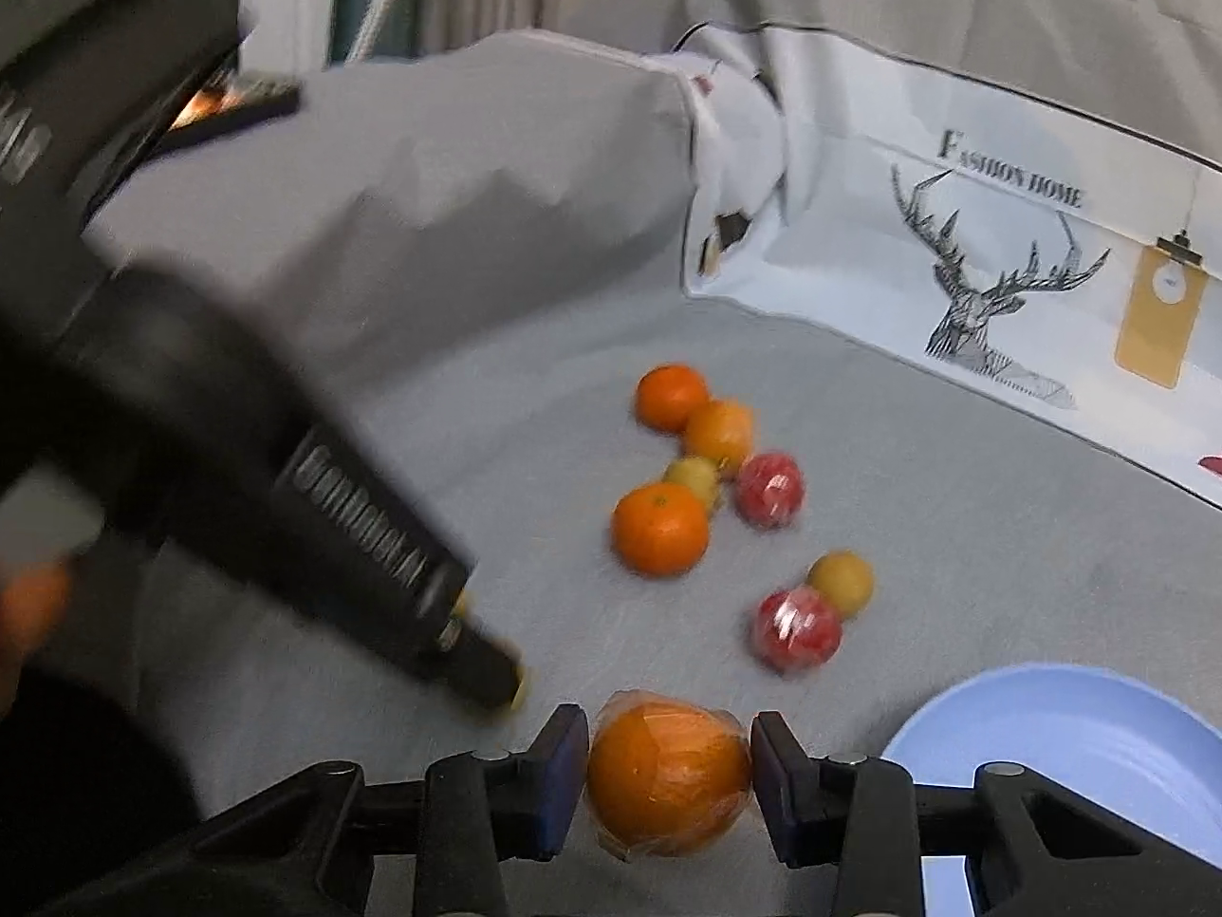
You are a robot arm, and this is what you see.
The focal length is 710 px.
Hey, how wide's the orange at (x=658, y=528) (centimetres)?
3.8 centimetres.
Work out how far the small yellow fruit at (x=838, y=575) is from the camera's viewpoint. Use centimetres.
27.1 centimetres.
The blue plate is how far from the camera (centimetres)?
23.1 centimetres.
